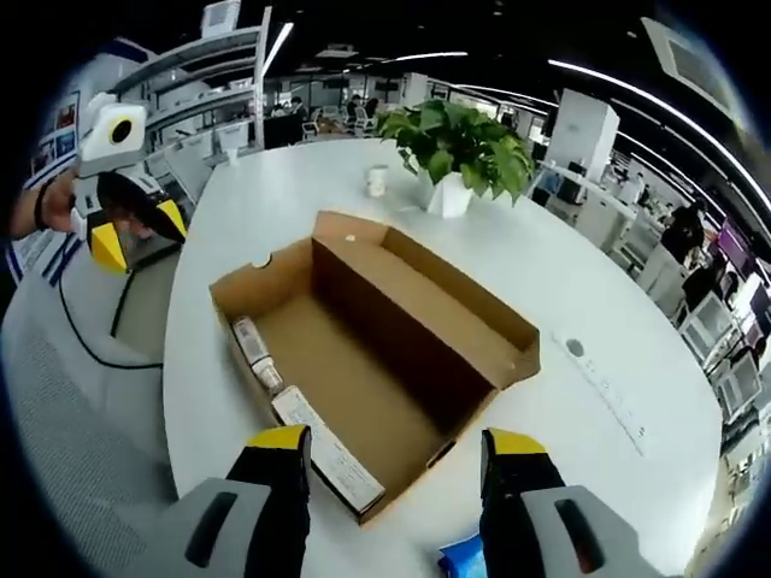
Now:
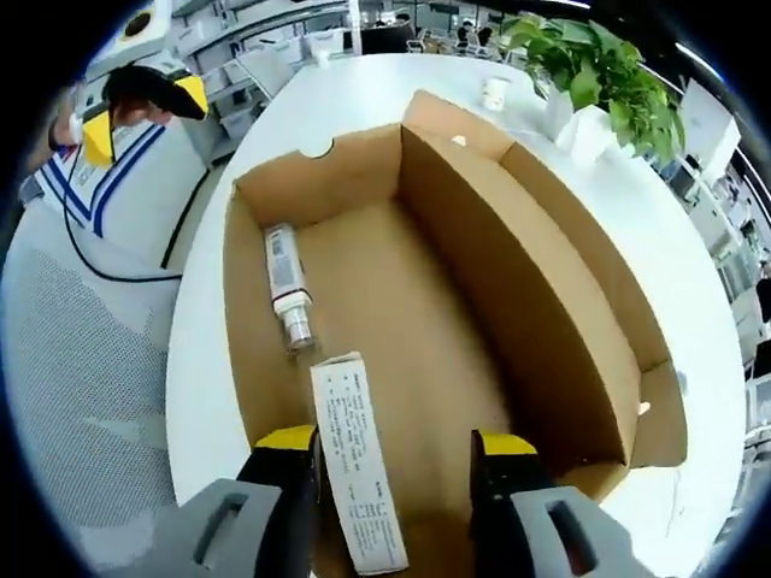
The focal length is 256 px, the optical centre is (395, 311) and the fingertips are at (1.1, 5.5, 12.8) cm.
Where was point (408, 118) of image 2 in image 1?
[316, 232]
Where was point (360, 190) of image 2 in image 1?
[291, 286]
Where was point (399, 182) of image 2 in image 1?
[315, 276]
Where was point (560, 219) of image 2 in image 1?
[434, 277]
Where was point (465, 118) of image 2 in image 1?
[353, 222]
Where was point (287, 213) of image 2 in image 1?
[247, 308]
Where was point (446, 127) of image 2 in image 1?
[341, 231]
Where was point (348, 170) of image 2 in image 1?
[283, 274]
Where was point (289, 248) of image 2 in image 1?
[253, 331]
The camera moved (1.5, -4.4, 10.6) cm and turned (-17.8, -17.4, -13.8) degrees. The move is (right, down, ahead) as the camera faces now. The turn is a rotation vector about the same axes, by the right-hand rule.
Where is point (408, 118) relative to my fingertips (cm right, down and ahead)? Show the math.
Same point in image 1: (316, 232)
Lens distortion: too large to triangulate
Estimated depth ≈ 17.4 cm
Right of the camera ≈ 1.1 cm
Down from the camera ≈ -16.6 cm
From the fingertips = (right, down, depth) − fingertips = (1.1, -16.6, 17.4) − (1.1, 5.5, 12.8) = (0.0, -22.1, 4.6) cm
If I closed now, would that point be between the fingertips? no
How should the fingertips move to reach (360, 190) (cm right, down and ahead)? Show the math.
Same point in image 1: (291, 286)
Lens distortion: too large to triangulate
Estimated depth ≈ 22.4 cm
Right of the camera ≈ -3.4 cm
Down from the camera ≈ -11.6 cm
From the fingertips = (right, down, depth) − fingertips = (-3.4, -11.6, 22.4) − (1.1, 5.5, 12.8) = (-4.5, -17.1, 9.6) cm
If I closed now, would that point be between the fingertips? no
